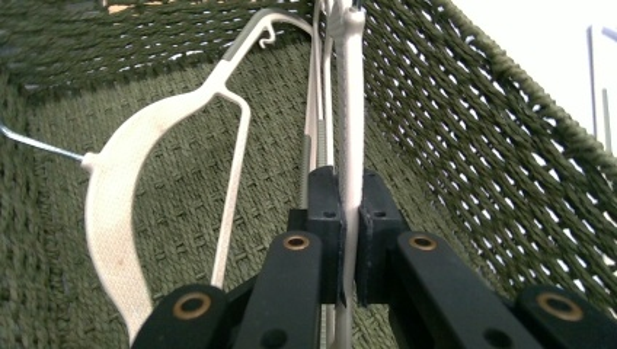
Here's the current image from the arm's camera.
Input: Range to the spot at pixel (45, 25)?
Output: 20.9 centimetres.
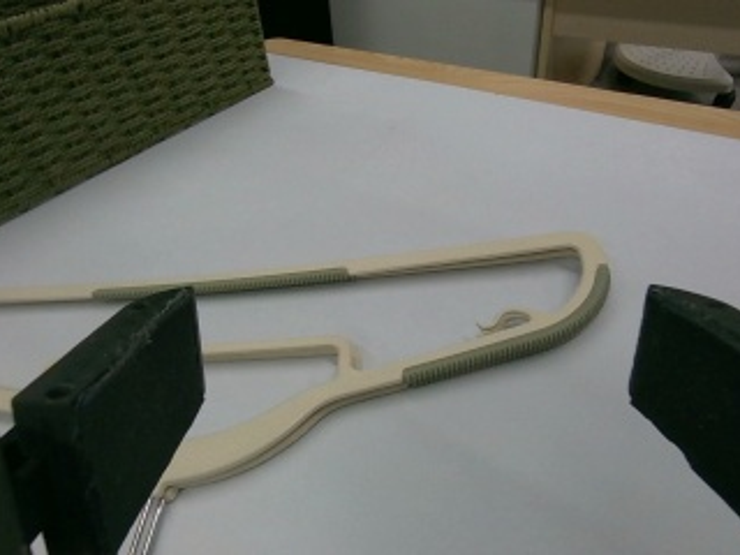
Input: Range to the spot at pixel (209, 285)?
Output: 28.5 centimetres.
